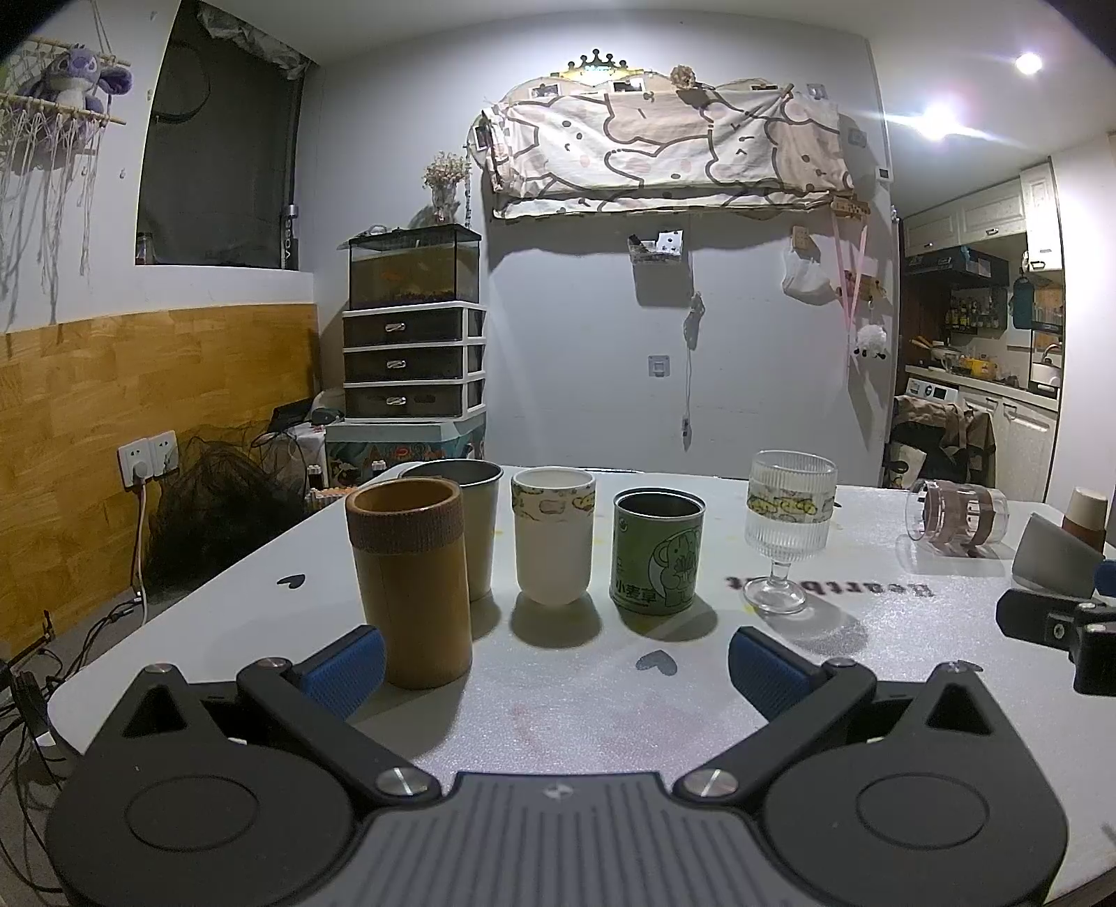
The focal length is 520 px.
Question: Estimate the actual length of the bamboo cup.
Answer: about 0.134 meters

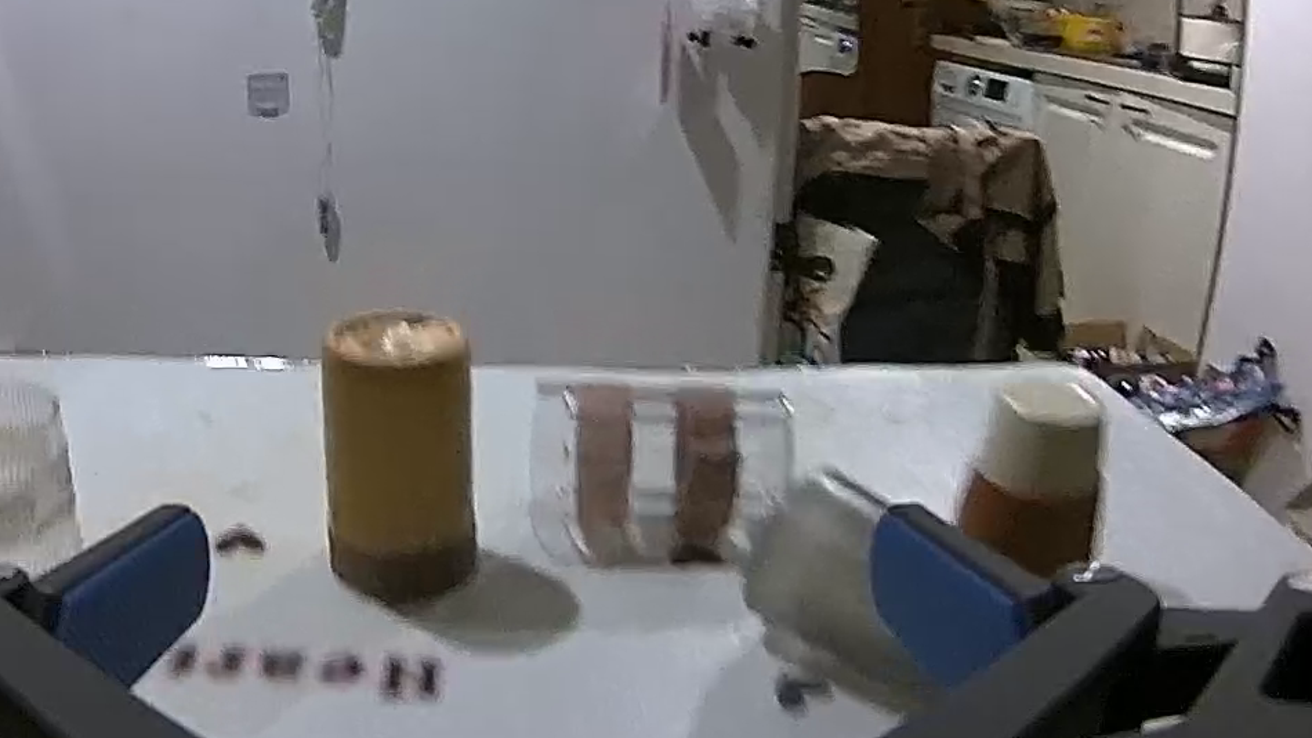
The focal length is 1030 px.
Question: Estimate the actual length of the tall brown cup at 397,455.
Answer: about 0.136 meters

